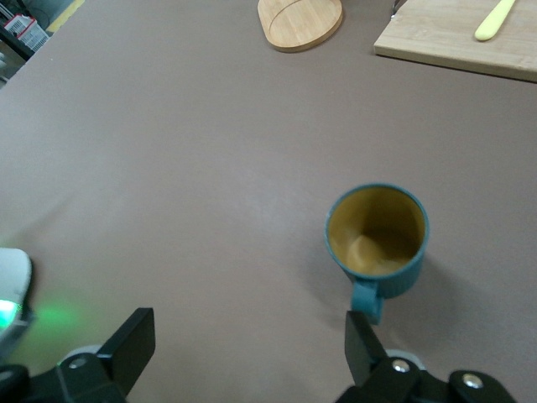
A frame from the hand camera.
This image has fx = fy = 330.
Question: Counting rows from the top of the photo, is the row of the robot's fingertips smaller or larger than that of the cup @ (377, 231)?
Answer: larger

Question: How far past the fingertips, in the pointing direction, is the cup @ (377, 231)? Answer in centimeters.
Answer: ~19.2 cm

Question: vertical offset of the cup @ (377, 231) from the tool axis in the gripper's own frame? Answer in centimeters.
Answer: 1.7 cm up

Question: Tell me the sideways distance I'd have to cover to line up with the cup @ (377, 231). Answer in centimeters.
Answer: 12.6 cm to the right

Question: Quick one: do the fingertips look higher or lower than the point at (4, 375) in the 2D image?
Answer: higher

